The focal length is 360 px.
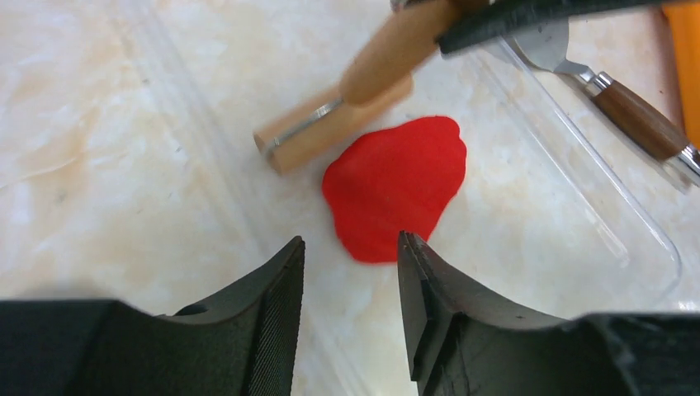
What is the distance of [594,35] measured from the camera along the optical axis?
34.4 cm

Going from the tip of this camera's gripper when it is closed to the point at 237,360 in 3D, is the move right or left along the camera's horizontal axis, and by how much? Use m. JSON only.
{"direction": "left", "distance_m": 0.020}

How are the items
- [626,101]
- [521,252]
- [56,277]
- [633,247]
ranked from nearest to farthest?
1. [56,277]
2. [521,252]
3. [633,247]
4. [626,101]

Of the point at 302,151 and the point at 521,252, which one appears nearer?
the point at 302,151

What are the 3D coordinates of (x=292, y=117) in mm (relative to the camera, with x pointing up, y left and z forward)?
(48, 37, 211)

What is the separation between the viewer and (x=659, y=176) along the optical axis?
29.7cm

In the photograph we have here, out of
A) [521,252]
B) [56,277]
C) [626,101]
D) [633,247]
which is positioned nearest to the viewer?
[56,277]

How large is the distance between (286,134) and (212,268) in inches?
3.41

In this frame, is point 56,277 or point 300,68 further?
point 300,68

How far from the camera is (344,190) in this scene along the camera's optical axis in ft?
0.754

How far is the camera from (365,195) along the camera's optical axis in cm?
23.0

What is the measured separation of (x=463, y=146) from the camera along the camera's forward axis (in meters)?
0.261

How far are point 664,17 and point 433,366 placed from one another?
0.482 meters

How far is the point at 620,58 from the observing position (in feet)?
1.114

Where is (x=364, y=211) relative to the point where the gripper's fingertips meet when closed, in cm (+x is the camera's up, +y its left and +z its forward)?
(1.1, -0.5, 7.8)

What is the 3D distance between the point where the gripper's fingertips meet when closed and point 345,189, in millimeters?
85

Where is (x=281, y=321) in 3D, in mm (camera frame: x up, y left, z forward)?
(-34, 20, 97)

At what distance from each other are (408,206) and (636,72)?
0.938ft

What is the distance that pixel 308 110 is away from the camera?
21.1 centimetres

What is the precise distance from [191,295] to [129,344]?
0.571 ft

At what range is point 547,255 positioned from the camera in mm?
248

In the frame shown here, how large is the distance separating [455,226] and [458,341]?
0.174m

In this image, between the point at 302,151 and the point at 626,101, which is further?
the point at 626,101

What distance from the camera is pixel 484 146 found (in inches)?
10.61

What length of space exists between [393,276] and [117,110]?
20.0 centimetres

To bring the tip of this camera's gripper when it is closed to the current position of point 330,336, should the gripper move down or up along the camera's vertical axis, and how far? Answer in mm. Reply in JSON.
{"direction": "down", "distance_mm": 59}

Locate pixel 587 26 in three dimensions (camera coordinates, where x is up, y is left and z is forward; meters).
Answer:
(0.168, -0.227, 0.346)
